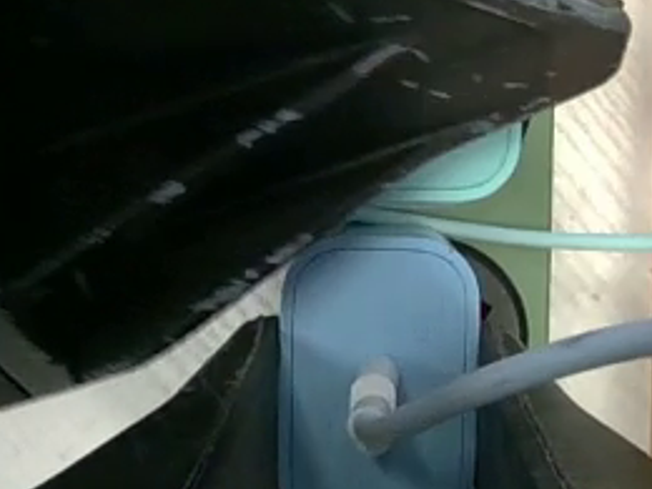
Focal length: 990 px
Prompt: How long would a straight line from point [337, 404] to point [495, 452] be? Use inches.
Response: ~1.1 inches

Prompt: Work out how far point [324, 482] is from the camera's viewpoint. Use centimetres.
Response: ~13.6 centimetres

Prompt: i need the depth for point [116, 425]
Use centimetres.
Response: ~22.5 centimetres

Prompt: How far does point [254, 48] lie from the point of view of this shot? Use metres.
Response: ~0.092 metres

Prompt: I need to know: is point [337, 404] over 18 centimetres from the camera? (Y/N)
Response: N

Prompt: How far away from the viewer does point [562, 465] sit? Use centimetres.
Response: ~9.0 centimetres

